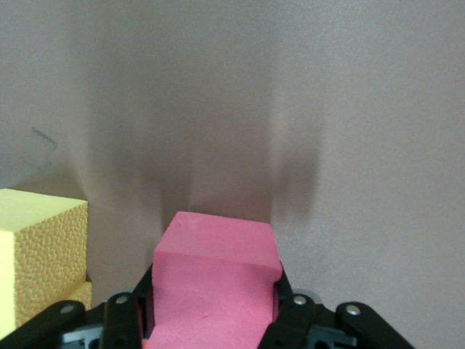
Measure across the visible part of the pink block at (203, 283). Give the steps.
Physical size ~ 5.4 cm
Opposite edges: (152, 279), (273, 289)
Size in the image = sqrt((273 - 152)**2 + (289 - 279)**2) = 121 px
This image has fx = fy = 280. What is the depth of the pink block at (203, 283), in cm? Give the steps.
Distance from the camera = focal length * physical size / size in the image = 280 * 5.4 / 121 = 12.5 cm
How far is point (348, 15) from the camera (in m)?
0.158
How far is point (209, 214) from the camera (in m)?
0.185
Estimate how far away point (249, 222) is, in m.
0.176
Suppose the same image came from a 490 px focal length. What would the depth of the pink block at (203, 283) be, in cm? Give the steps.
Distance from the camera = focal length * physical size / size in the image = 490 * 5.4 / 121 = 21.9 cm
